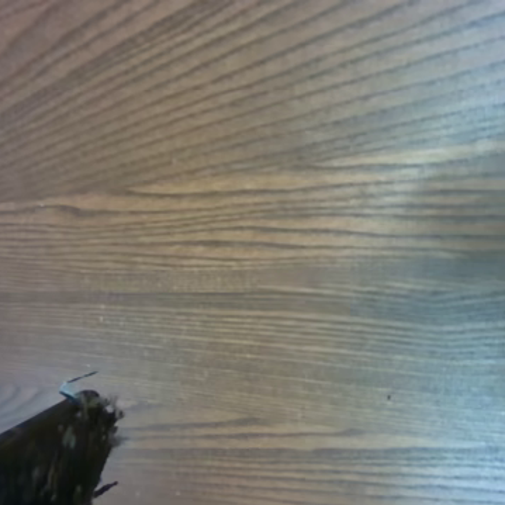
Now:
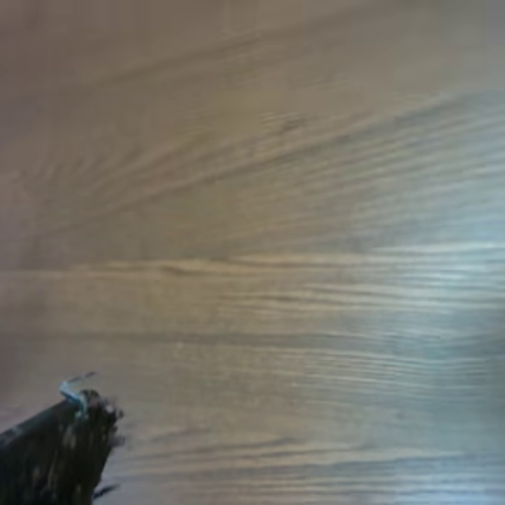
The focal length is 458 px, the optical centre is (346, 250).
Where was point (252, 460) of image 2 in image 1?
[215, 441]
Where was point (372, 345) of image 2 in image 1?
[343, 304]
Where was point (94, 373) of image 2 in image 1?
[20, 340]
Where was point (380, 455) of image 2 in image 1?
[369, 442]
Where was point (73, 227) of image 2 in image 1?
out of view
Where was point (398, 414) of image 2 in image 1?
[388, 394]
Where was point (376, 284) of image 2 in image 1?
[339, 217]
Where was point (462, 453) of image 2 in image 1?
[479, 445]
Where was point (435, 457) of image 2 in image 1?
[442, 448]
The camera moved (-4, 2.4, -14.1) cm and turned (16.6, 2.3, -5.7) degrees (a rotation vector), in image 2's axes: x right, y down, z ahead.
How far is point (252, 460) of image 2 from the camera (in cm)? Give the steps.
Match in image 1: (215, 441)
Lens distortion: small
Without the rotation = (215, 441) rotated by (-16.6, -2.3, 5.7) degrees = (138, 609)
Disparity in y = 609 - 460 = 149 px
Pixels from centre = 609 - 250 = 359 px
Depth = (focal length * move down - pixels from centre * move ahead) / disparity = (458 * 2.4 - 359 * (-14.1)) / 149 = (1099.2 - (-5061.9)) / 149 = 6161.1 / 149 = 41.3 cm
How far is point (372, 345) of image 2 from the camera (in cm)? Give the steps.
Match in image 1: (343, 304)
Lens distortion: small
Without the rotation = (343, 304) rotated by (-16.6, -2.3, 5.7) degrees = (311, 446)
Disparity in y = 446 - 345 = 101 px
Pixels from centre = 446 - 250 = 196 px
Depth = (focal length * move down - pixels from centre * move ahead) / disparity = (458 * 2.4 - 196 * (-14.1)) / 101 = (1099.2 - (-2763.6)) / 101 = 3862.8 / 101 = 38.2 cm
